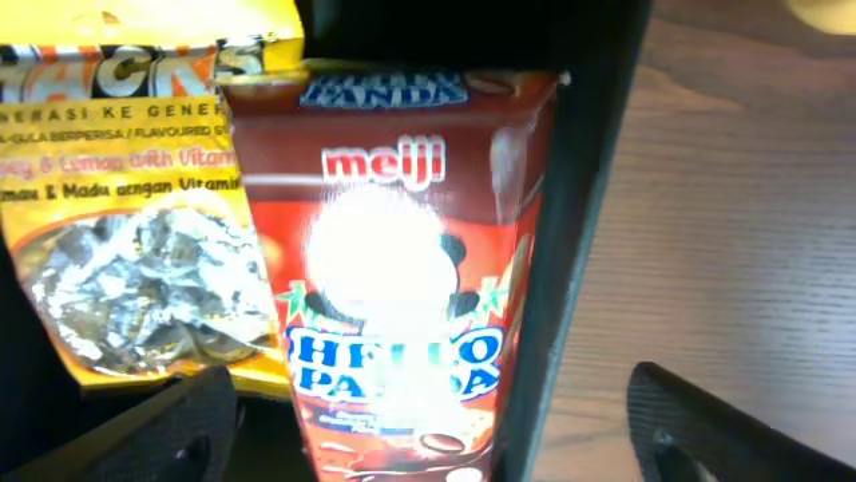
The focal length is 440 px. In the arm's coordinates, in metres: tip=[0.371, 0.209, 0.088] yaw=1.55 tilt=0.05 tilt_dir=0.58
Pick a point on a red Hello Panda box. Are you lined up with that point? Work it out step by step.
Red Hello Panda box: pixel (403, 308)
Where the gripper would land: (422, 344)
Gap right in the image ≈ -0.005 m
Gap up in the image ≈ 0.012 m
Image right, in the arm's axes = (cos(yaw), sin(yaw)) = (cos(1.55), sin(1.55)) = (0.021, 1.000)
Image up, in the arm's axes = (-sin(yaw), cos(yaw)) = (-1.000, 0.021)
Move = gap right × image right + gap up × image up = -0.005 × (0.021, 1.000) + 0.012 × (-1.000, 0.021) = (-0.012, -0.005) m
New position = tip + move = (0.371, 0.209) + (-0.012, -0.005) = (0.359, 0.204) m
Length of the move = √((-0.012)² + (-0.005)²) = 0.013 m
Lined up (within 0.02 m)? 0.013 < 0.02, so yes
